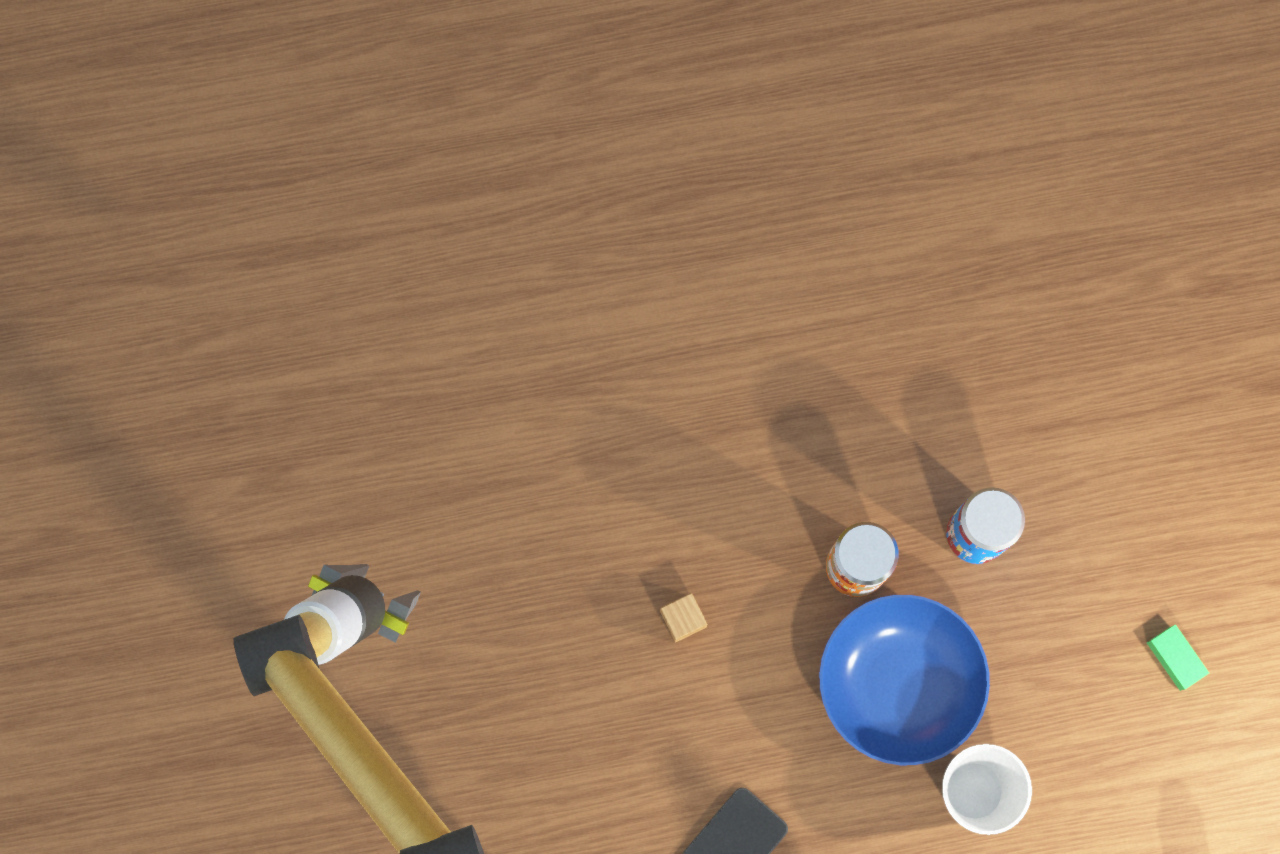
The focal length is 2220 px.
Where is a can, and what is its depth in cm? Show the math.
Location: (862, 559)
Edge pixels: (839, 536), (884, 581)
Size in the image = √((884 - 839)² + (581 - 536)²) = 64 px
Real size ≈ 6.4 cm
Depth = focal length × real size / size in the image = 2220 × 6.4 / 64 = 222.0 cm
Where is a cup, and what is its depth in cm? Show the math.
Location: (987, 789)
Edge pixels: (987, 745), (987, 833)
Size in the image = 833 - 745 = 88 px
Real size ≈ 9.1 cm
Depth = focal length × real size / size in the image = 2220 × 9.1 / 88 = 229.6 cm
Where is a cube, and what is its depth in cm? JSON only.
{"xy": [683, 617], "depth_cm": 236.1}
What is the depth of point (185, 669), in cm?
238.9
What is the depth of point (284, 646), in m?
1.817
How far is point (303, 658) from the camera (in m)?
1.812
